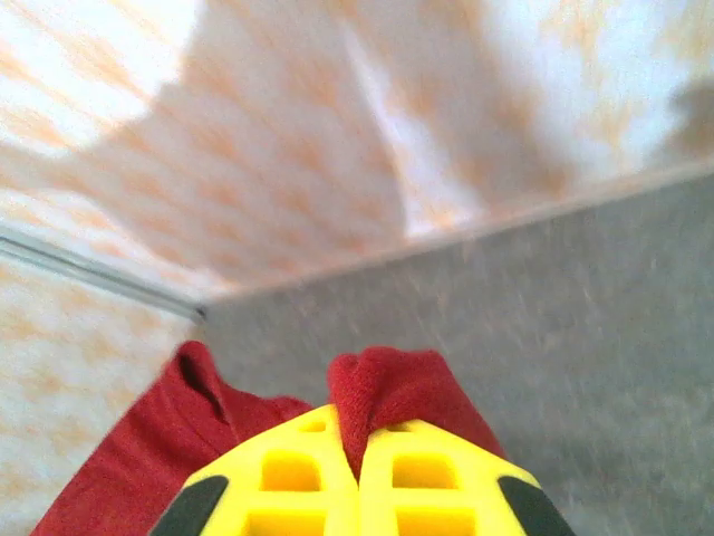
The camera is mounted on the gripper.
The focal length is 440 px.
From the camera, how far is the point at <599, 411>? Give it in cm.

40.9 cm.

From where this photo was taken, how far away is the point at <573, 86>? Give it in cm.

38.1 cm.

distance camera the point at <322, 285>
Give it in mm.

695 mm.

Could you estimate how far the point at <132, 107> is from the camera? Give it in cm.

42.7 cm.

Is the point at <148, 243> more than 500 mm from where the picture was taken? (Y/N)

Y.

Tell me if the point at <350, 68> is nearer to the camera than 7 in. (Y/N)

N.

